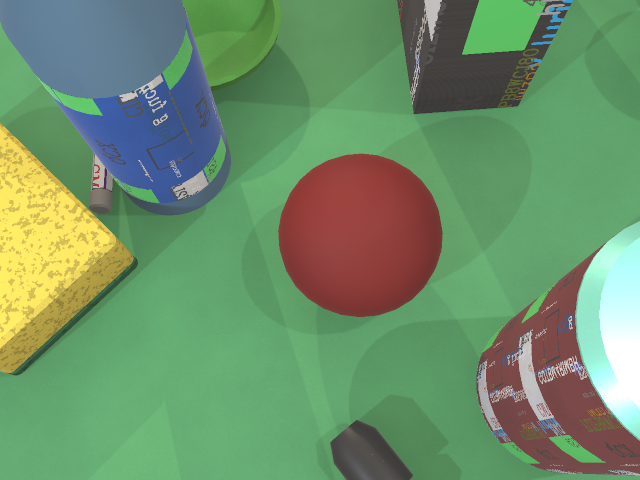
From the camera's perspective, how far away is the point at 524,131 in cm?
30.7

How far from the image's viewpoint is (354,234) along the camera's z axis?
0.723 ft

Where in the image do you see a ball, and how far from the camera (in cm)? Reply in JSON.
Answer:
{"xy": [360, 235], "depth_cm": 22.0}

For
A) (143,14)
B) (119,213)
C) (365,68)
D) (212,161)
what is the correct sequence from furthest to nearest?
(365,68), (119,213), (212,161), (143,14)

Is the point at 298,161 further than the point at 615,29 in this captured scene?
No

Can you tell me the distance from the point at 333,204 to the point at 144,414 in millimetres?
124

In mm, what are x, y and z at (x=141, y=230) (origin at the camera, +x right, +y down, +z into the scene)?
(-84, -4, 292)

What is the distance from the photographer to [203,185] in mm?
280

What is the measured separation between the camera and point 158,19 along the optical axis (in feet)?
0.62

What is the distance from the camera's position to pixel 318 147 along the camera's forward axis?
305mm

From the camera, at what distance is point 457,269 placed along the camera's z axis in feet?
0.93

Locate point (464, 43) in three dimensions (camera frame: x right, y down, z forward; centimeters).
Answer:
(6.1, -8.3, 26.0)

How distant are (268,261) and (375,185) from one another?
0.08 meters

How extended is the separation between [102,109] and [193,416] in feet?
0.43

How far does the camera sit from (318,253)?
0.23 m

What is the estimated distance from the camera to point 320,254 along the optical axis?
0.738ft

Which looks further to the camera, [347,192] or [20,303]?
[20,303]

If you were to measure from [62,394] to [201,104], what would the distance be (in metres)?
0.14
